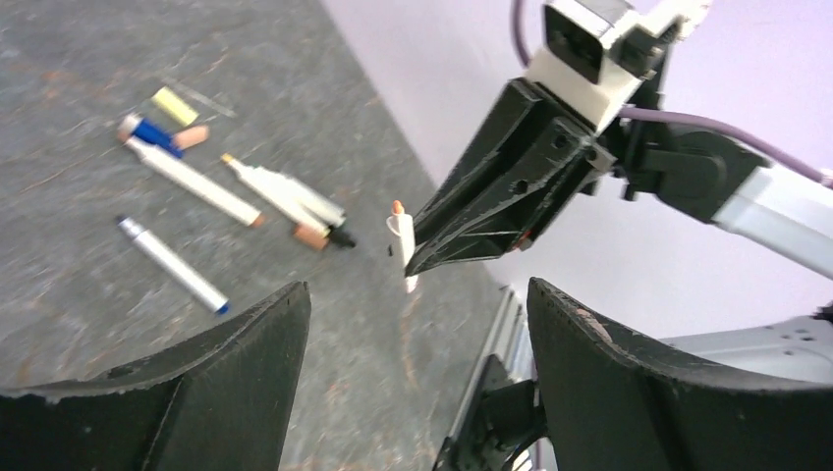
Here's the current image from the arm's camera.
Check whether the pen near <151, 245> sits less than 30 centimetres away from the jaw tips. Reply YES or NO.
YES.

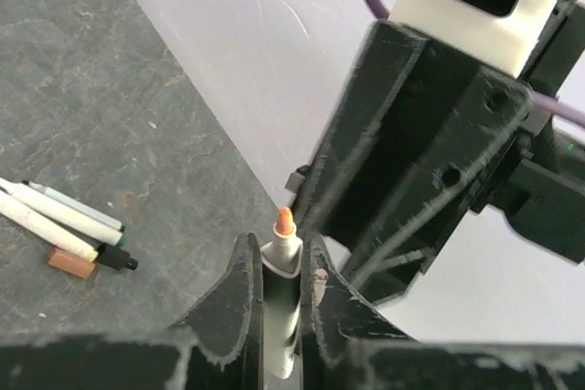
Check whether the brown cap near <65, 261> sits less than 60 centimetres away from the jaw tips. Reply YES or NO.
YES.

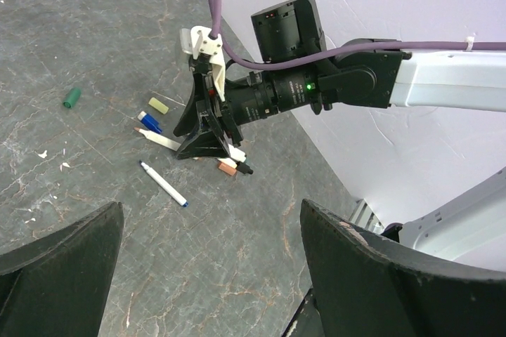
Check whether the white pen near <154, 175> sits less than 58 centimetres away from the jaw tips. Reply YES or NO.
YES.

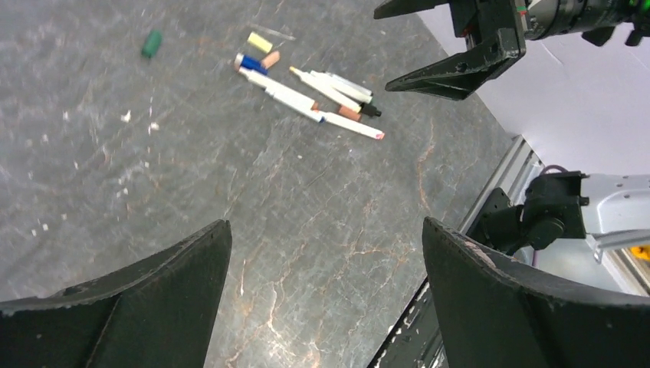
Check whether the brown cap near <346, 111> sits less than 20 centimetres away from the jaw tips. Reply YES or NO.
NO.

